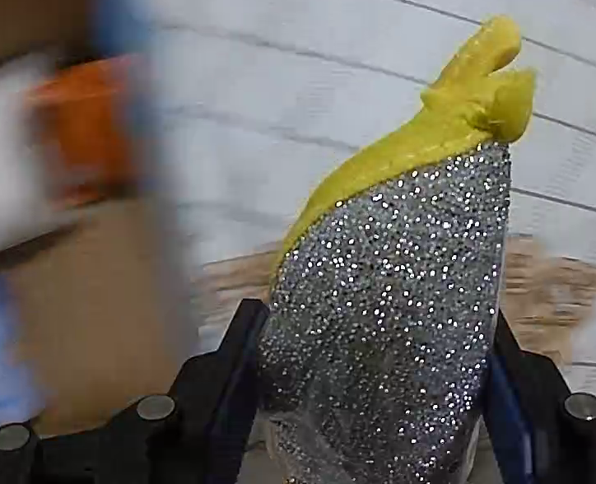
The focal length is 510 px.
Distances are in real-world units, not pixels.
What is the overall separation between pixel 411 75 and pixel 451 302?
31.7cm

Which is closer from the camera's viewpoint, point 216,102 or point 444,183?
point 444,183

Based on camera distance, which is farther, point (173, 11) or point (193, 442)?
point (173, 11)

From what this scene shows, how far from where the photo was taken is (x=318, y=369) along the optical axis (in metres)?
0.102

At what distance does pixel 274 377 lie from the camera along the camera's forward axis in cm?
10.7

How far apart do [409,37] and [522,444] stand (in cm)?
36.4

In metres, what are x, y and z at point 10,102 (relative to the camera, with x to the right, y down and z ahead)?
(-0.209, -0.090, 0.308)

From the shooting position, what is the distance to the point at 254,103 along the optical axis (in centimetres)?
37.4

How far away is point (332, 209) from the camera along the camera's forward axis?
109 mm

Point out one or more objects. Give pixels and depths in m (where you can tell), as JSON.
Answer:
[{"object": "open cardboard box", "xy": [94, 290]}, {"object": "white checked cloth", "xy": [329, 30], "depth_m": 0.373}]

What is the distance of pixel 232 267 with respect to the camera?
1.223ft

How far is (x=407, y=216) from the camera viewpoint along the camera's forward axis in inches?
4.09

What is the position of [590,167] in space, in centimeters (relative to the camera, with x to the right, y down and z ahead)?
(24.8, -5.9, 37.3)

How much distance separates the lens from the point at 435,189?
0.346 feet

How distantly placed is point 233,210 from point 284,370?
0.909 feet

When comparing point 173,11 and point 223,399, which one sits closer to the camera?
point 223,399

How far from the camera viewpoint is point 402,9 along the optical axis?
1.221 ft

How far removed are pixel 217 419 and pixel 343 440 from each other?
30mm
